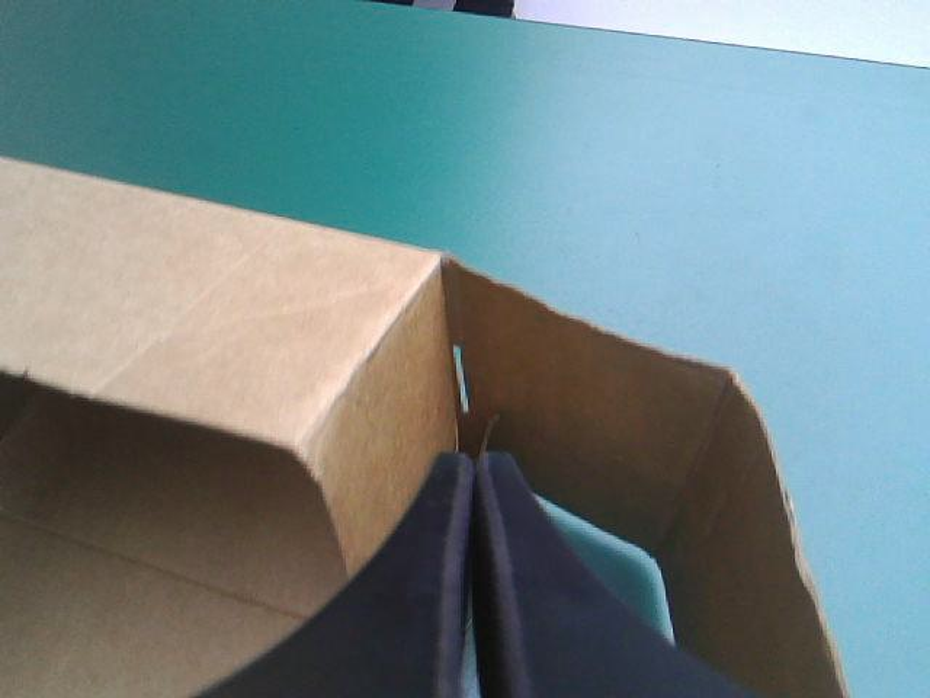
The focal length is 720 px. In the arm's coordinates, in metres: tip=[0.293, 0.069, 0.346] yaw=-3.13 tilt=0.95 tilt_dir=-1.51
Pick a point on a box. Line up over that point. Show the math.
Box: pixel (198, 505)
Going straight down, the gripper lands at: (494, 695)
Offset right in the picture ≈ -0.163 m
Offset up in the picture ≈ 0.092 m
Picture right, in the arm's axes = (cos(yaw), sin(yaw)) = (cos(-3.13), sin(-3.13)) = (-1.000, -0.012)
Picture up, in the arm's axes = (-sin(yaw), cos(yaw)) = (0.012, -1.000)
Move = offset right · picture right + offset up · picture up = -0.163 · (-1.000, -0.012) + 0.092 · (0.012, -1.000) = (0.164, -0.090) m
New position = tip + move = (0.293, 0.069) + (0.164, -0.090) = (0.457, -0.021) m
Distance to move = √(0.164² + (-0.090)²) = 0.187 m
Lined up already (within 0.02 m)? 0.187 ≥ 0.02, so no
